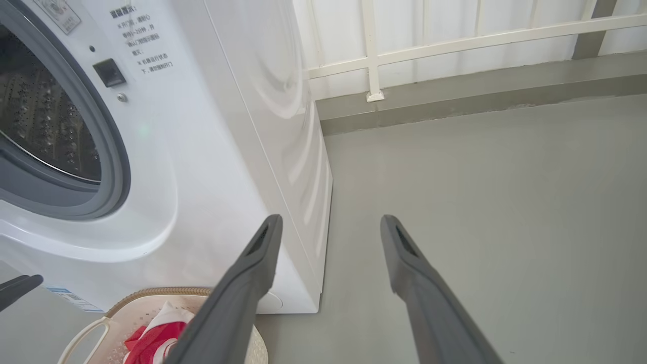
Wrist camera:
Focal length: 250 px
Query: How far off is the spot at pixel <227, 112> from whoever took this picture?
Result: It's 9.1 in away.
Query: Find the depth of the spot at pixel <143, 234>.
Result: The spot at pixel <143, 234> sits about 14.7 in away.
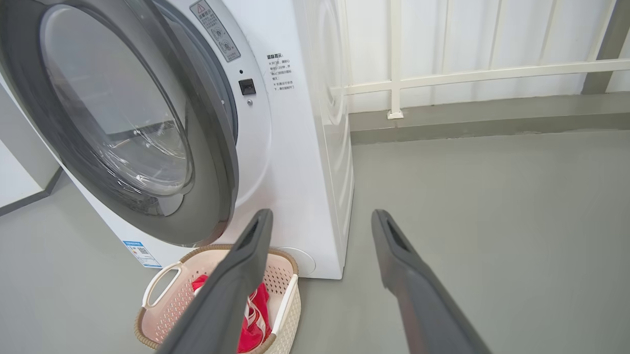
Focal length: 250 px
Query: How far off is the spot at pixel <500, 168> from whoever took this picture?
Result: It's 35.1 in away.
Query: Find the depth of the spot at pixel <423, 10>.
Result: The spot at pixel <423, 10> sits about 43.8 in away.
